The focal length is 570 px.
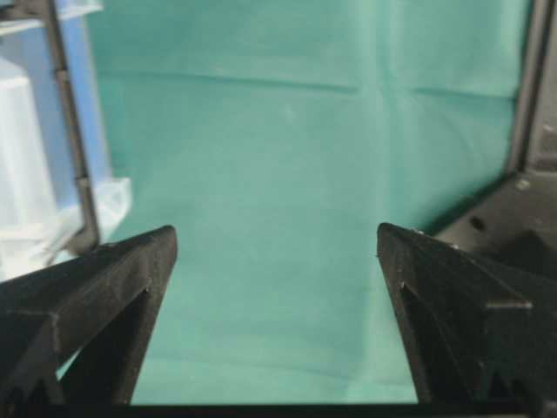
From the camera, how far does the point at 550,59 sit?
35.6cm

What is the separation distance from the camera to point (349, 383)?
1.560 ft

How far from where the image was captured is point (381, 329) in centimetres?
45.2

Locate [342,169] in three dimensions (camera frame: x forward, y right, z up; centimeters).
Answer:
(40.4, 4.8, 3.4)

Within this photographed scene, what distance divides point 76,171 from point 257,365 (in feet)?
0.790

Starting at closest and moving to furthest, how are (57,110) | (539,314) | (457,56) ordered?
(539,314), (57,110), (457,56)

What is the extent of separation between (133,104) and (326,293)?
0.203m

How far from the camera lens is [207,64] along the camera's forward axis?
38.3 centimetres

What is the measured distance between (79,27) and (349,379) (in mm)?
339

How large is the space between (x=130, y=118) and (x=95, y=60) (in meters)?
0.045

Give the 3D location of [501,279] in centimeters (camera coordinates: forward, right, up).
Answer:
(10.6, 4.2, -1.2)

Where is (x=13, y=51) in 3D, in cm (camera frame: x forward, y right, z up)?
(28.0, -13.0, 8.2)

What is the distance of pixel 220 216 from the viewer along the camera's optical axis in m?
0.427

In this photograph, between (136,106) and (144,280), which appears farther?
(136,106)

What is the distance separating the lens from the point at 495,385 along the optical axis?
9.4cm

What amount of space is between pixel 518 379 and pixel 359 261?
0.349 metres

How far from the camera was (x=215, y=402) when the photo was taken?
498 millimetres

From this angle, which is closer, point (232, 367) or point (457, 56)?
point (457, 56)

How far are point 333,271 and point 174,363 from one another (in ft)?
0.535

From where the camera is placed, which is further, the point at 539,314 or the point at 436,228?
the point at 436,228

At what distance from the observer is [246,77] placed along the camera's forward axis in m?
0.384

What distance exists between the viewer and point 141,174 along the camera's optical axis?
16.51 inches

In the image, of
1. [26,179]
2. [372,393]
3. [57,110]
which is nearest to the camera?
[26,179]
